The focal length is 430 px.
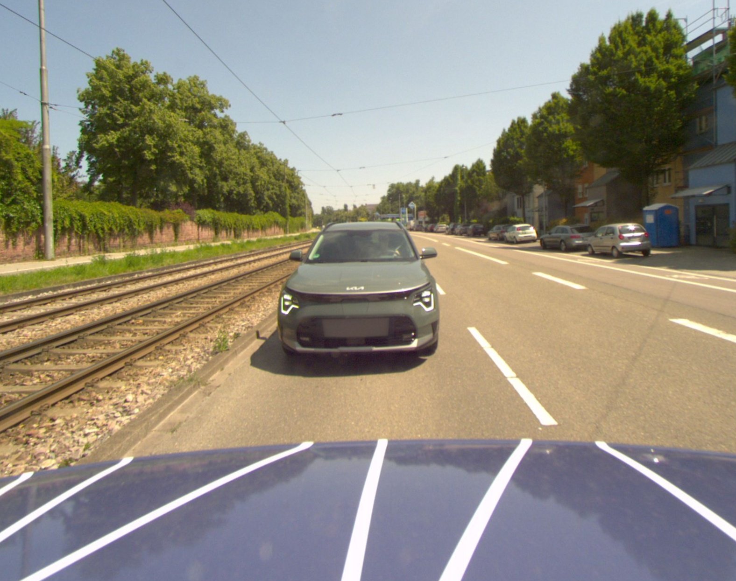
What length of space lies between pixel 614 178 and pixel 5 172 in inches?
1334

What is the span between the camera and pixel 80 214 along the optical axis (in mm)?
20683

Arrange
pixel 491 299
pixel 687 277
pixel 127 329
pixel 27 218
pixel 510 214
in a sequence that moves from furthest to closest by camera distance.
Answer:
1. pixel 510 214
2. pixel 27 218
3. pixel 687 277
4. pixel 491 299
5. pixel 127 329

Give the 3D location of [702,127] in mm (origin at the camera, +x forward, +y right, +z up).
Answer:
(22568, 19307, 9354)

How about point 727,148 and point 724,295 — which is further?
point 727,148

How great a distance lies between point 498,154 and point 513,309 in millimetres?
41120

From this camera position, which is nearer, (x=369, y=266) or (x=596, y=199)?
(x=369, y=266)

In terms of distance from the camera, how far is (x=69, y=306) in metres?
10.4

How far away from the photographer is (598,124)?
73.8 ft

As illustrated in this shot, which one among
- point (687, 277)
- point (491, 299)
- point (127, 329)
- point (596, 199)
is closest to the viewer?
point (127, 329)

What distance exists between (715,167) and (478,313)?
19056mm

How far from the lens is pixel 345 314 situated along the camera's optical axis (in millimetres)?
4227

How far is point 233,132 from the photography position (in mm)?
47391

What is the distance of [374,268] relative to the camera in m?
6.39

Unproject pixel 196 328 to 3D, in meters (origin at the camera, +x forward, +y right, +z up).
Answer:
(7.09, -2.72, -0.55)

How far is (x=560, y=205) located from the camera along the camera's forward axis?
39602mm

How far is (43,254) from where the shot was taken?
61.5 ft

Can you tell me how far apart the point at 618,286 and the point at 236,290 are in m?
9.88

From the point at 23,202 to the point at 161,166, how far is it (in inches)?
649

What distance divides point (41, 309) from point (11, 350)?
359 cm

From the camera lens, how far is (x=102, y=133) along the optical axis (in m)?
32.8

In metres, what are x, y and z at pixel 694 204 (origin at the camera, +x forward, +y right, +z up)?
(20.30, 16.46, 4.36)

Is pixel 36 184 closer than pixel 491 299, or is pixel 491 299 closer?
pixel 491 299
